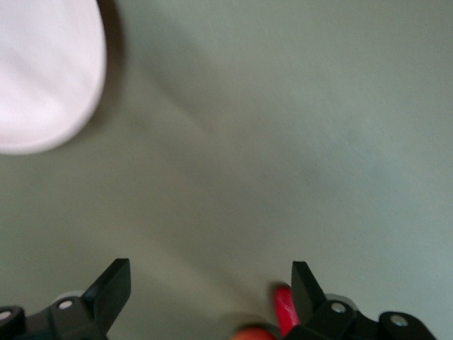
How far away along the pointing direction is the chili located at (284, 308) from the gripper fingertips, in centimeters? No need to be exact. 16
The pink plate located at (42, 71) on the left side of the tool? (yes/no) Yes.
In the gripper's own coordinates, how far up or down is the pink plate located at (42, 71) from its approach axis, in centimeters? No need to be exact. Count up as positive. 14
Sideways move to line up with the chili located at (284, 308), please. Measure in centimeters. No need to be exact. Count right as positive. 8
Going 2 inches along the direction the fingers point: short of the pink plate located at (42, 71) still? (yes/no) Yes.
